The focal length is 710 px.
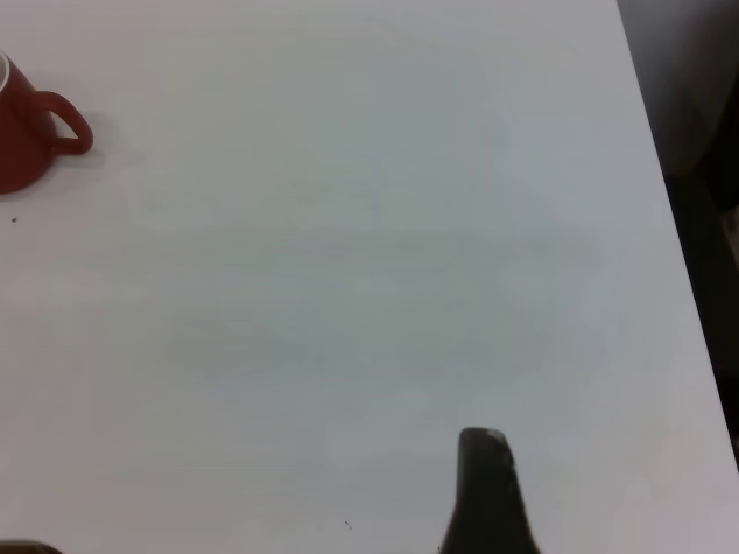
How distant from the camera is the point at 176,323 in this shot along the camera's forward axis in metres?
0.517

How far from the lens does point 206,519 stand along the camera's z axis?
44.9 centimetres

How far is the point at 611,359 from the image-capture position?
19.80 inches

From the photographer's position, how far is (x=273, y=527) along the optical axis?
1.466 ft

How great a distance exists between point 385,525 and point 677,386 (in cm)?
22.2

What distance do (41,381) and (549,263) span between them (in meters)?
0.378

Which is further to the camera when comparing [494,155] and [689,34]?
[689,34]

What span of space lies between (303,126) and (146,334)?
22.3cm

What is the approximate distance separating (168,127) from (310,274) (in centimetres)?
19.2

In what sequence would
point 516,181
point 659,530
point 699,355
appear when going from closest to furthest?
point 659,530
point 699,355
point 516,181

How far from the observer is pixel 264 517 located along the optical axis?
0.450 m

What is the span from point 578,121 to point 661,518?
0.327m

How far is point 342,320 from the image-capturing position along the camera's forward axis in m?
0.518

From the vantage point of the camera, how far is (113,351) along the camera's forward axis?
0.506 meters

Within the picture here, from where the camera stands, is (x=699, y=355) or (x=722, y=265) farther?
(x=722, y=265)

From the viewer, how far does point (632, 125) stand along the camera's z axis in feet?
1.999

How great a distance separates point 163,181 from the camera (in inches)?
22.88

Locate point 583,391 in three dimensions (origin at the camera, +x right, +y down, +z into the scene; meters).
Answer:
(0.147, 0.079, 0.491)

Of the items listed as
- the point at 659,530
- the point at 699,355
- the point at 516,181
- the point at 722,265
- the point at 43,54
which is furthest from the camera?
the point at 722,265

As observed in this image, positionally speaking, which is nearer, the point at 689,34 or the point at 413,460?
the point at 413,460

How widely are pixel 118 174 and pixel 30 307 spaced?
13.0 centimetres

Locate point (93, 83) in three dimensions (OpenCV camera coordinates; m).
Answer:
(-0.244, -0.172, 0.634)

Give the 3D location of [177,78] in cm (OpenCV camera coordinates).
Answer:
(-17.1, -17.7, 63.8)
